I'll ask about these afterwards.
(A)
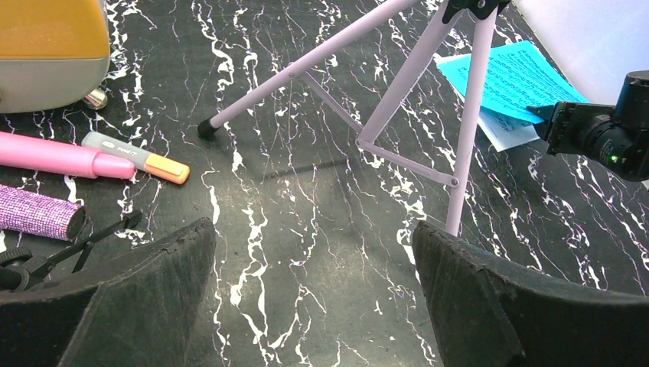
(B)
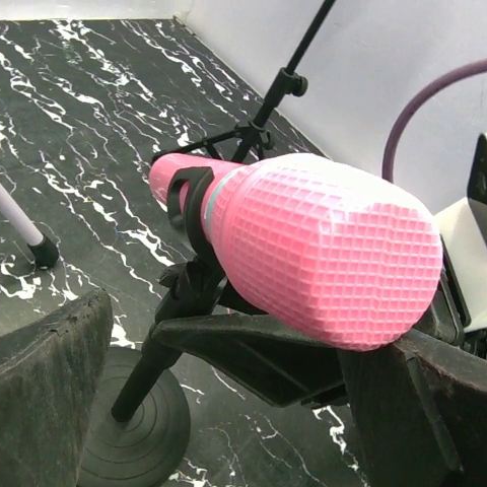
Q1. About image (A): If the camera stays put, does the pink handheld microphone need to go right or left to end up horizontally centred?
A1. Right

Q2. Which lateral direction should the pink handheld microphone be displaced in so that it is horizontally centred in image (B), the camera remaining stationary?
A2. Left

